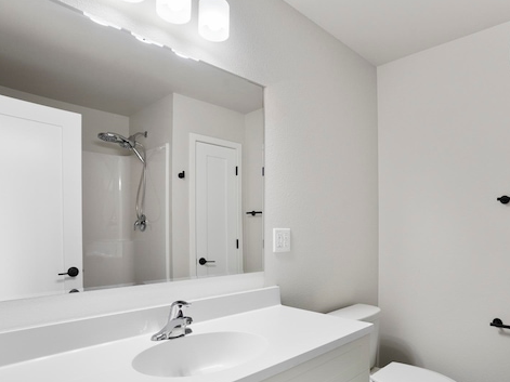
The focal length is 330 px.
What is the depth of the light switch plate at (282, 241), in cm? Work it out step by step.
Endpoints: (281, 227), (281, 252)
Physical size ≈ 12.1 cm
Apparent size = 252 − 227 = 25 px
Depth = focal length × physical size / apparent size = 330 × 12.1 / 25 = 159.7 cm
